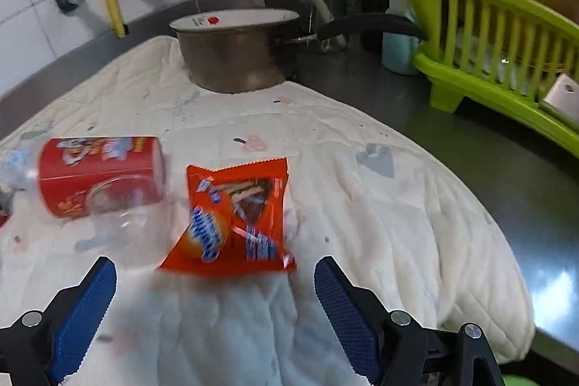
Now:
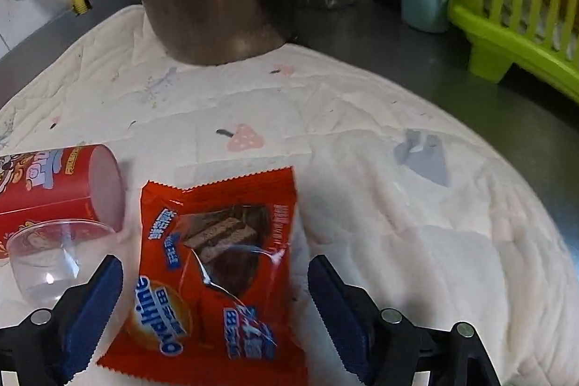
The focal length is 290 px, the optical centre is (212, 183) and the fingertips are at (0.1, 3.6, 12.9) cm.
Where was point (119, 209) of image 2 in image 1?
[163, 186]
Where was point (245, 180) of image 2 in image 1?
[256, 165]
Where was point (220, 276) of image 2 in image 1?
[242, 212]
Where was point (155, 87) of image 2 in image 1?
[183, 105]
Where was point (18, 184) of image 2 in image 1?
[94, 155]
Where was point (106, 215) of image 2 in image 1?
[158, 185]
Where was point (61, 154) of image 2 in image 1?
[130, 138]
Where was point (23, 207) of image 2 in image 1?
[98, 172]
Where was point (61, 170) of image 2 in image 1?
[132, 149]
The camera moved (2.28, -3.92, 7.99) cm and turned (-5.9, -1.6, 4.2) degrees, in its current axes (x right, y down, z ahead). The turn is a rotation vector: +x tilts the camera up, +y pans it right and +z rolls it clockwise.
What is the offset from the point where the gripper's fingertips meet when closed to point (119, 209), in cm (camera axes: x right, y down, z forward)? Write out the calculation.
Same point in image 1: (163, 186)
Lens distortion: too large to triangulate
Depth ≈ 18.0 cm
Right of the camera ≈ -6.0 cm
Down from the camera ≈ 1.7 cm
From the fingertips = (right, down, depth) - fingertips = (-6.0, 1.7, 18.0) - (0.1, 3.6, 12.9) = (-6.1, -1.9, 5.1) cm
Between the fingers? no
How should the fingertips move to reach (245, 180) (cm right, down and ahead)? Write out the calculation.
Same point in image 1: (256, 165)
Lens distortion: small
With the camera's turn undone = (256, 165) rotated by (5.9, 1.6, -4.2) degrees = (262, 131)
Shift in y = 131 - 180 = -49 px
Pixels from centre = 131 - 183 = -52 px
Depth = (focal length · move down - pixels from centre · move ahead) / shift = (290 · (-3.92) - (-52) · 7.99) / (-49) = (-1136.8 - (-415.48)) / (-49) = -721.32 / (-49) = 14.7 cm
Right of the camera = (x - centre x) · depth / focal length = (245 - 212) · 14.7 / 290 = 1.7 cm
Down from the camera = (y - centre y) · depth / focal length = (180 - 183) · 14.7 / 290 = -0.2 cm
From the fingertips = (right, down, depth) - fingertips = (1.7, -0.2, 14.7) - (0.1, 3.6, 12.9) = (1.6, -3.8, 1.8) cm
Between the fingers? no
